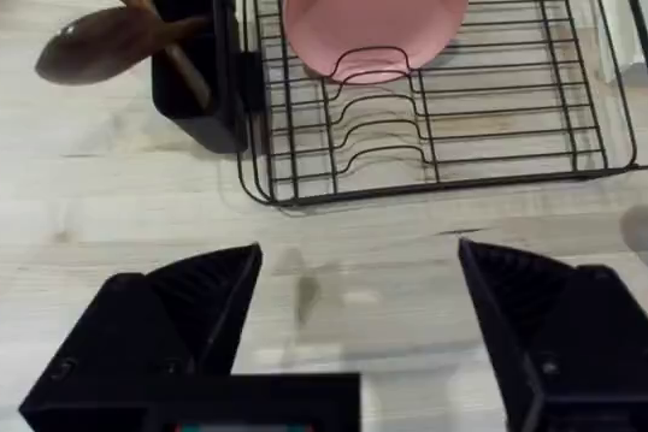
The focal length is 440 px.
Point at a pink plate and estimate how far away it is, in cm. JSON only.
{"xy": [352, 36], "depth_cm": 45.1}
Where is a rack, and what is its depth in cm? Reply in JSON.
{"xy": [510, 114], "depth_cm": 50.5}
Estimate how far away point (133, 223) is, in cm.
44.7
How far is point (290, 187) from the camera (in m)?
0.47
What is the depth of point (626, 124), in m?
0.51
